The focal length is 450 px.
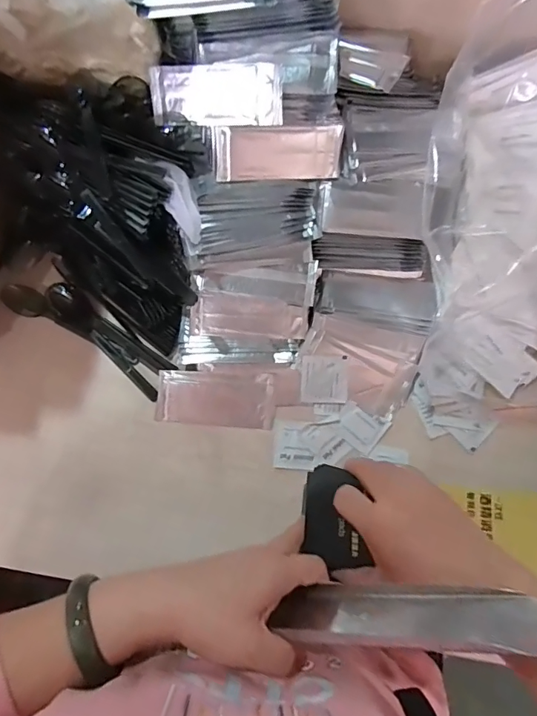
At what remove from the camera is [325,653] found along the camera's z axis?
0.33 meters

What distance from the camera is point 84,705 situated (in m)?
0.23

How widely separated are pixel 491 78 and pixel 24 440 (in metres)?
0.59

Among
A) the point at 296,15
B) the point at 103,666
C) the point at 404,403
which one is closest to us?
the point at 103,666

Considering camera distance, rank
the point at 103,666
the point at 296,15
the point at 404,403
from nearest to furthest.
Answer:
the point at 103,666, the point at 296,15, the point at 404,403

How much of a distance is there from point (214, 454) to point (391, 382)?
199 mm

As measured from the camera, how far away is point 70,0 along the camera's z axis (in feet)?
1.38

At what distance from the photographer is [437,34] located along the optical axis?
1.582 feet

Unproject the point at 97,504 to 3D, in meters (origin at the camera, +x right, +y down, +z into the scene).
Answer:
(-0.171, 0.147, 0.441)

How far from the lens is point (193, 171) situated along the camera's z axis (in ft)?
1.49

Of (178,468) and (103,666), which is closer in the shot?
(103,666)

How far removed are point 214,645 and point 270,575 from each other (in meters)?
0.06

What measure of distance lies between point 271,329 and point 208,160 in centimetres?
18.5

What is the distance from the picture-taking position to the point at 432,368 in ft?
1.58

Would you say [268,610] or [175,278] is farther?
[175,278]

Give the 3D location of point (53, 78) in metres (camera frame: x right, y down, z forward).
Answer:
(-0.234, -0.302, 0.489)

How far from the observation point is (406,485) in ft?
1.26

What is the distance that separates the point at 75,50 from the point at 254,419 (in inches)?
16.35

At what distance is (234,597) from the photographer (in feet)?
0.97

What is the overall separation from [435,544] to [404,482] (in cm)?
5.5

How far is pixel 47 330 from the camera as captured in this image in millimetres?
476

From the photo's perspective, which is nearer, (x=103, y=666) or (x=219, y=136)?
(x=103, y=666)

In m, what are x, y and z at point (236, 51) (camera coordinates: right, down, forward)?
(-0.029, -0.272, 0.408)
